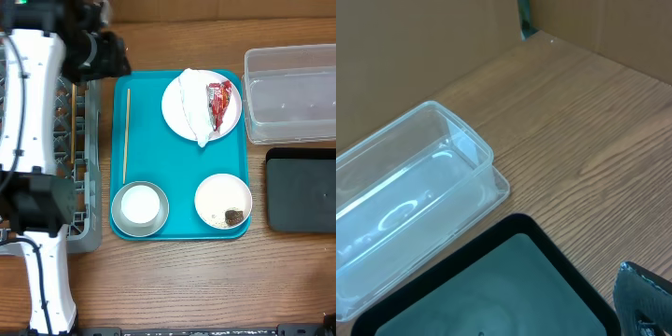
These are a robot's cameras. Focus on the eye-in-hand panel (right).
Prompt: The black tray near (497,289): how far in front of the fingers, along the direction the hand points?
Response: It's 22.5 cm.

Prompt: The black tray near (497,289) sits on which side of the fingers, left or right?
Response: Looks like right.

